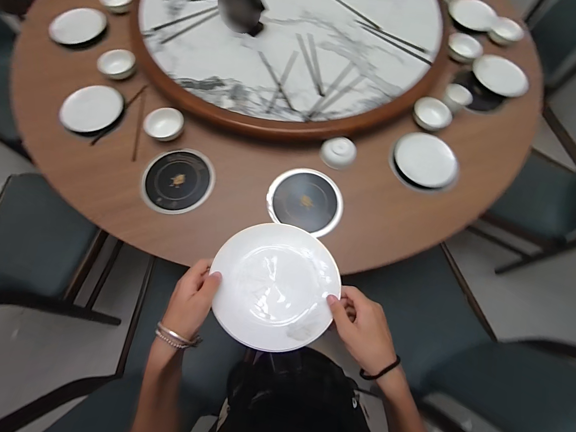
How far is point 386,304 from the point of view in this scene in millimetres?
1042

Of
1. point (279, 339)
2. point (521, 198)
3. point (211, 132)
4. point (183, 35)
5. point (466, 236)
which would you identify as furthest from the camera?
point (466, 236)

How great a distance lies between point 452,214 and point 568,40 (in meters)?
1.482

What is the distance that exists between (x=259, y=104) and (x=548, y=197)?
4.668 feet

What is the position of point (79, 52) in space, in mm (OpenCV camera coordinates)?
(-843, -661, 1137)

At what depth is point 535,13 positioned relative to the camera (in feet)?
5.415

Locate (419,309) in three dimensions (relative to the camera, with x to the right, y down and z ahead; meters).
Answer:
(0.470, 0.336, 1.005)

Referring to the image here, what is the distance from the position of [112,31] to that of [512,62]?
5.485 ft

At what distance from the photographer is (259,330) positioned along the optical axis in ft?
1.211

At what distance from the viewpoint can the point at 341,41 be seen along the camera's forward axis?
1028 millimetres

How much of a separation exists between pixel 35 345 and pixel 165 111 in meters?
1.237

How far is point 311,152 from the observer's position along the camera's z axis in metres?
0.936

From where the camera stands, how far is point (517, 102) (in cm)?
106.5

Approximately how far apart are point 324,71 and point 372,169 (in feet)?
1.246

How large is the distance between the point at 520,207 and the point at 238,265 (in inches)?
64.01

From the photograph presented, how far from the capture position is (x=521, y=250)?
146.5cm

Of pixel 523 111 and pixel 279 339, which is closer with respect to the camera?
pixel 279 339

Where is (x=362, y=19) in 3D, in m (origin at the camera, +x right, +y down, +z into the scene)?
(0.284, -0.753, 1.079)

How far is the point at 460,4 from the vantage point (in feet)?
4.080

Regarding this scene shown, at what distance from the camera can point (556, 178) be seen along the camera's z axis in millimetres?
1310

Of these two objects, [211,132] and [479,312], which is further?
[479,312]

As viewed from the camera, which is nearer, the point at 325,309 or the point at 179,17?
the point at 325,309

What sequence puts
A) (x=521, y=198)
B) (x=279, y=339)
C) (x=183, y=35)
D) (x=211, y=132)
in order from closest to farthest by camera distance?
(x=279, y=339), (x=211, y=132), (x=183, y=35), (x=521, y=198)
